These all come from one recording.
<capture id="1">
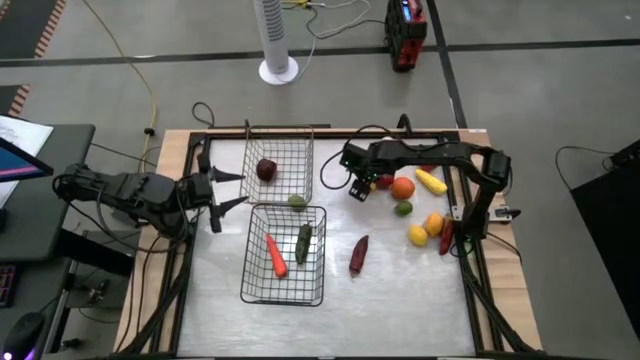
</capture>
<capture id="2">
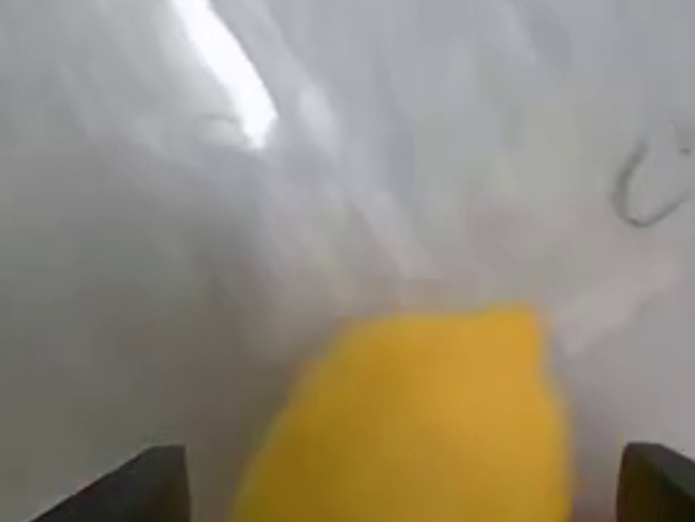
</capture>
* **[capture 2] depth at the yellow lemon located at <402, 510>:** 4 inches
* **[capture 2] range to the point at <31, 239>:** 6 inches
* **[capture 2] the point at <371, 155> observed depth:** 6 inches
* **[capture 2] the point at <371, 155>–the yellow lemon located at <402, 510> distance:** 3 inches
